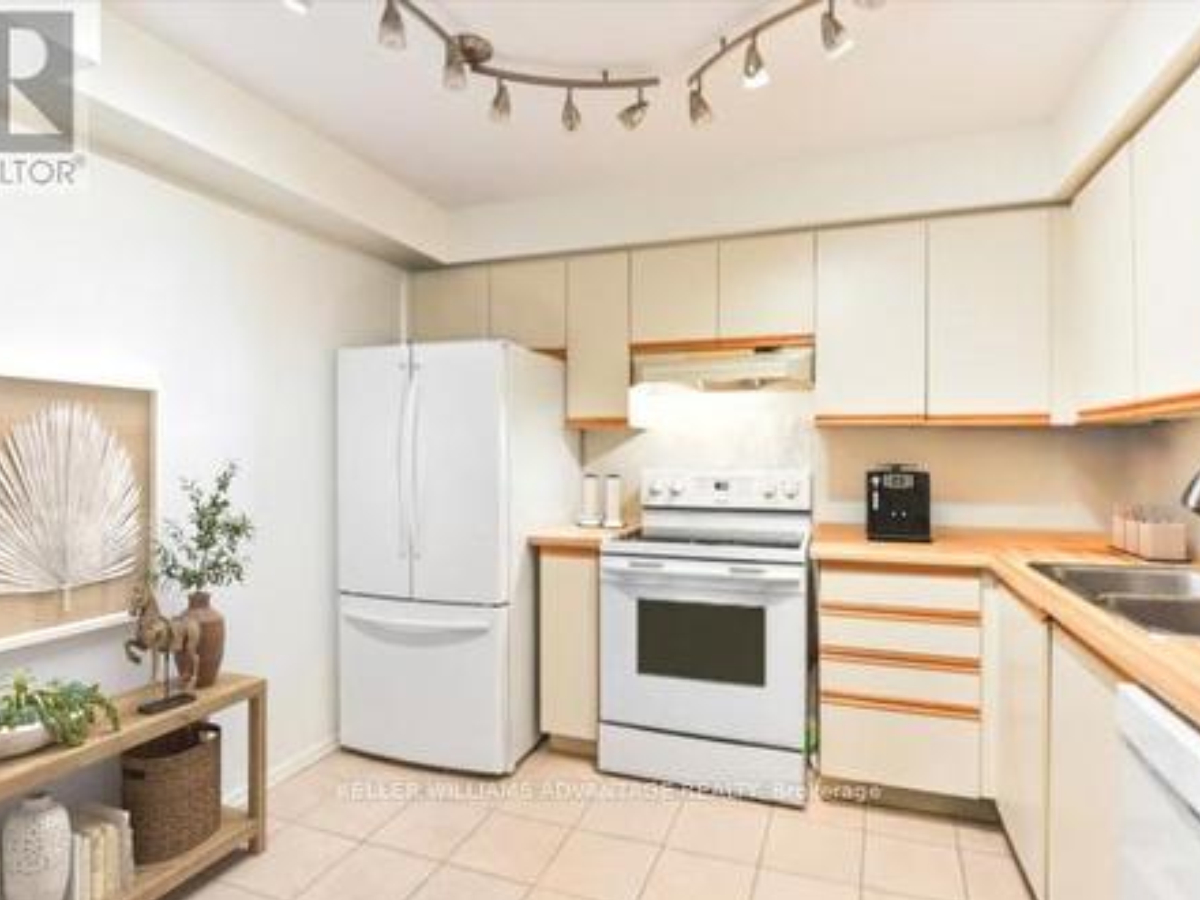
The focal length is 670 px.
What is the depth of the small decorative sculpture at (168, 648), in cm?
195.0
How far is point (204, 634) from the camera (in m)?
2.047
